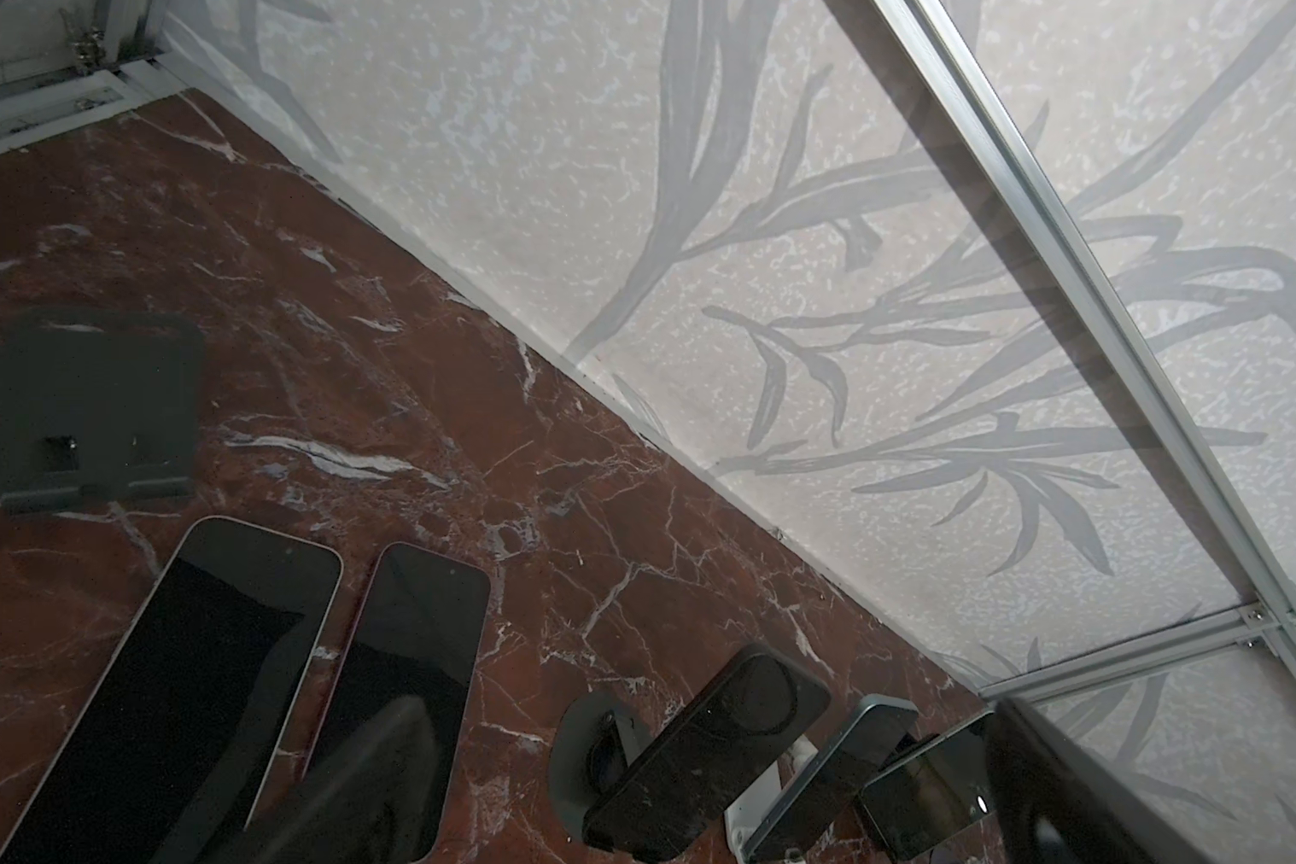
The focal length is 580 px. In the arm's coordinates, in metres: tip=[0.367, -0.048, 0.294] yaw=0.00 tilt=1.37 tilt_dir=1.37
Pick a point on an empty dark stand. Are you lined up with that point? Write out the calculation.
Empty dark stand: at (70, 410)
Where the gripper would land if lowered vertically: below the image
Error right in the image ≈ -0.144 m
Error up in the image ≈ 0.142 m
Image right, in the arm's axes = (cos(yaw), sin(yaw)) = (cos(0.00), sin(0.00)) = (1.000, 0.000)
Image up, in the arm's axes = (-sin(yaw), cos(yaw)) = (0.000, 1.000)
Move = error right × image right + error up × image up = -0.144 × (1.000, 0.000) + 0.142 × (0.000, 1.000) = (-0.144, 0.142) m
Goal = tip + move = (0.367, -0.048) + (-0.144, 0.142) = (0.223, 0.094) m
Length of the move = √((-0.144)² + 0.142²) = 0.202 m
Lined up (within 0.02 m)? 0.202 ≥ 0.02, so no
